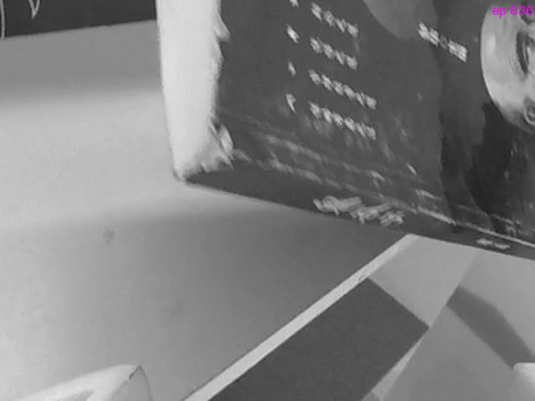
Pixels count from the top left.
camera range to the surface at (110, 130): 25.9 cm
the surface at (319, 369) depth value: 51.8 cm
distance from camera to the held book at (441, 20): 15.3 cm
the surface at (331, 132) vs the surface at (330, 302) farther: the surface at (330, 302)
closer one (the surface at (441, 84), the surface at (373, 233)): the surface at (441, 84)
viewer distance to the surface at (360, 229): 25.4 cm
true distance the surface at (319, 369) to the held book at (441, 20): 41.2 cm
